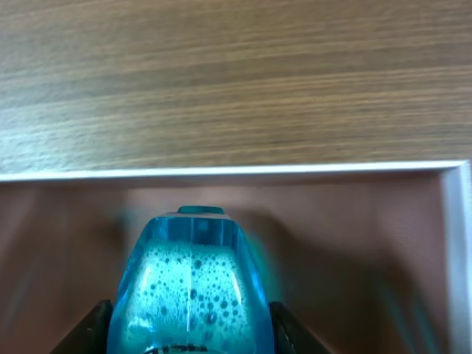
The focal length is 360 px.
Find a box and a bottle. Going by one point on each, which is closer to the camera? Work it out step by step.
Box: pixel (62, 269), depth ~ 23.0 cm
Bottle: pixel (190, 331), depth ~ 8.0 cm
Depths: 8.0 < 23.0
Closer to the camera: bottle
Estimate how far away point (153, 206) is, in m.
0.224
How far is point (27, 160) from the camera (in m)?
0.241
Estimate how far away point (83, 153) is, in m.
0.235
